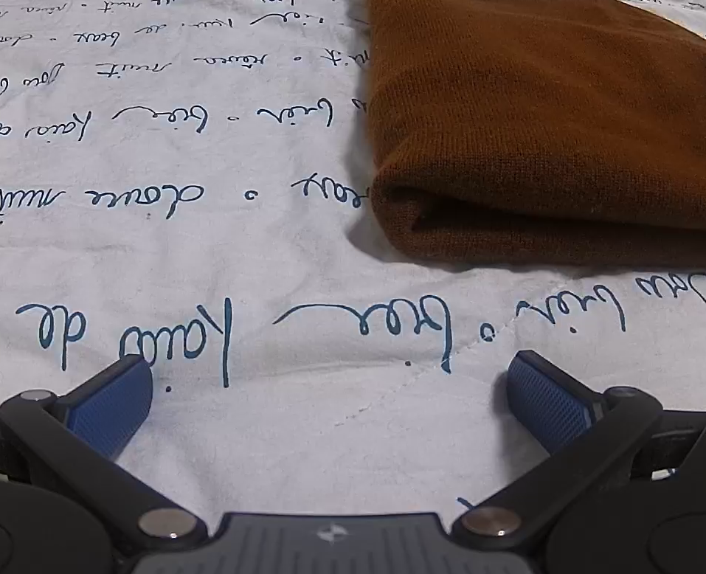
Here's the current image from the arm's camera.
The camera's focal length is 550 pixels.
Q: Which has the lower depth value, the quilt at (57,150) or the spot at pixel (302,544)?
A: the spot at pixel (302,544)
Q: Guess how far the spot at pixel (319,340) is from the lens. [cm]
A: ~14.8 centimeters
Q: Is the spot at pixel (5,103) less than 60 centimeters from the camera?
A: yes
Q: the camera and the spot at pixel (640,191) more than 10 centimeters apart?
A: yes
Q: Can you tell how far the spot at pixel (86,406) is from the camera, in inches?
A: ~3.9 inches
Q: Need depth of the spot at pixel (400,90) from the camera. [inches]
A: ~7.4 inches
